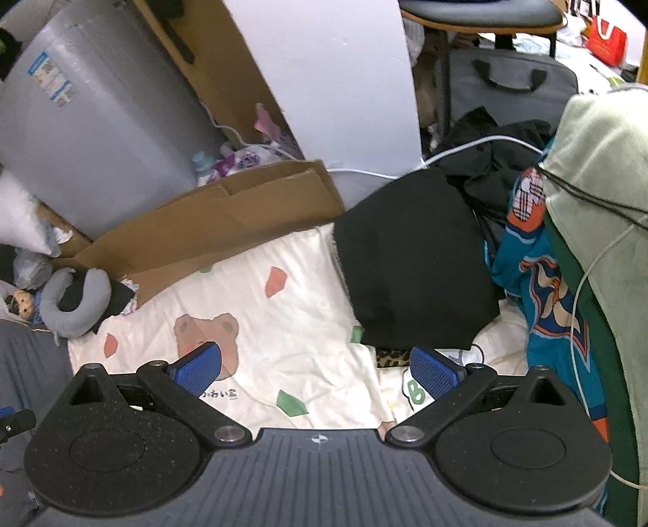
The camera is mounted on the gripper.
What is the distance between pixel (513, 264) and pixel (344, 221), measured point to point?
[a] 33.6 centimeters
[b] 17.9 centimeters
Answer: a
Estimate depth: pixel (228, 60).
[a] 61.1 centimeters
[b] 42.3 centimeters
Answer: a
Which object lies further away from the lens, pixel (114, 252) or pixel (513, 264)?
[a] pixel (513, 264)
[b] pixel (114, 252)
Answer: b
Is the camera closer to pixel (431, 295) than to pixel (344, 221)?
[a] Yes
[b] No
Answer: a
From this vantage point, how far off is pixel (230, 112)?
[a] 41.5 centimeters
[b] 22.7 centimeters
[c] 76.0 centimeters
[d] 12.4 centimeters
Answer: c
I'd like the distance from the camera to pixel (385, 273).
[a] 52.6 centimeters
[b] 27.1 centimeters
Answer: a
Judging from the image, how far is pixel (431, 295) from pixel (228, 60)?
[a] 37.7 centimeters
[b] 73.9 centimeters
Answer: b
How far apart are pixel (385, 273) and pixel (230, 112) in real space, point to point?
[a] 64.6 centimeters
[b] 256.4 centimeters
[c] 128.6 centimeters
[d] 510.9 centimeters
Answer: a
